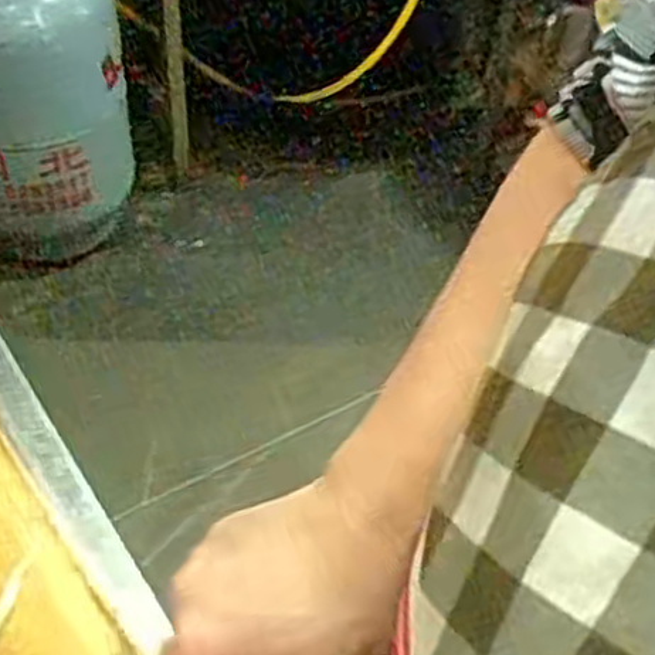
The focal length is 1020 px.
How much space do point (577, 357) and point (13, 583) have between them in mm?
313

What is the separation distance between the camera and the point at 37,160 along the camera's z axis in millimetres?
1795

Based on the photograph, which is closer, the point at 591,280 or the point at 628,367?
the point at 628,367

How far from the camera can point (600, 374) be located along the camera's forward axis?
0.769ft

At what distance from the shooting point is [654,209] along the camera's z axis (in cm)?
24.6

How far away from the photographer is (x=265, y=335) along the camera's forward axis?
1.918m

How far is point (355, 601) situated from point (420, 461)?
54mm

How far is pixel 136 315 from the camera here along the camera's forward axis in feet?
6.187

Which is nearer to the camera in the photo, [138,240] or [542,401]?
[542,401]

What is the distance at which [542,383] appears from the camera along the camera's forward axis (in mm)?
247

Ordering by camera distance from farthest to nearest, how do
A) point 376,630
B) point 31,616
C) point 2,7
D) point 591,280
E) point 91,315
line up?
1. point 91,315
2. point 2,7
3. point 31,616
4. point 376,630
5. point 591,280

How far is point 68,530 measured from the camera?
480 millimetres

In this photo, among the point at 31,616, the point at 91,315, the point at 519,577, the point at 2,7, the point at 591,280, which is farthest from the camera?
the point at 91,315

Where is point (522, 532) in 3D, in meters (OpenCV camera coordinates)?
(0.043, 0.045, 0.233)

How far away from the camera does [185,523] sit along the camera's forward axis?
4.824 feet

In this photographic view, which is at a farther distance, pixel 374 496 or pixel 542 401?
pixel 374 496

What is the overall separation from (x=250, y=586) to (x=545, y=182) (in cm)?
18.4

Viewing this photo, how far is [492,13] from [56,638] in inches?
63.83

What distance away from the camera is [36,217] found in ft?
5.990

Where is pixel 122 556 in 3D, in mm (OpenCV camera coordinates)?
(-95, 106, 472)

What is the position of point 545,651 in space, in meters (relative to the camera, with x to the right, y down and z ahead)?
(0.044, 0.066, 0.218)

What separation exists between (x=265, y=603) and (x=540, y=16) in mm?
1686
